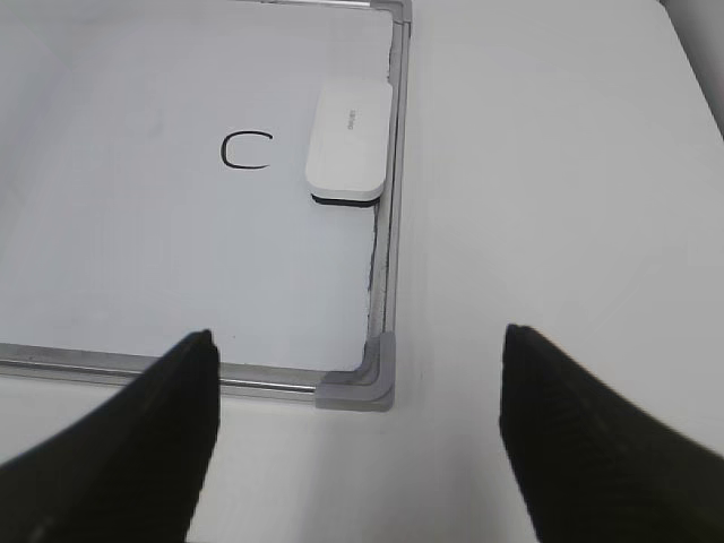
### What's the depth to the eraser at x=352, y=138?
~43.5 centimeters

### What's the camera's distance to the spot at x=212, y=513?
~30.0 centimeters

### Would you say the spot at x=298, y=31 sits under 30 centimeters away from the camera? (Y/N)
N

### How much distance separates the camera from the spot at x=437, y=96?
~51.6 centimeters

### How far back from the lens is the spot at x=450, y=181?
~45.1 centimeters

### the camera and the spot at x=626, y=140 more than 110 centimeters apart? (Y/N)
N

